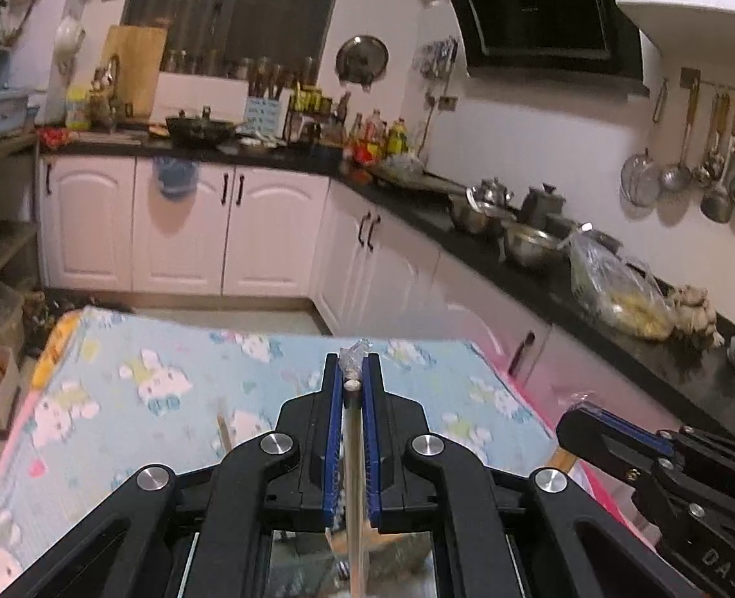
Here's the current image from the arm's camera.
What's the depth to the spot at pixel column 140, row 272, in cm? That's 148.5 cm.
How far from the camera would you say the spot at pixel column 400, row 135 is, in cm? The spot at pixel column 400, row 135 sits about 192.1 cm away.
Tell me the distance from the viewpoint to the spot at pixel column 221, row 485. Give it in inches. I'd estimate 2.6 in.
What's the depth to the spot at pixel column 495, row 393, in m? I'd estimate 0.673 m.
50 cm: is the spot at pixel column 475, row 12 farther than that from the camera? yes
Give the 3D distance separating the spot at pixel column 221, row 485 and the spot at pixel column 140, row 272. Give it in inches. Approximately 67.1 in.
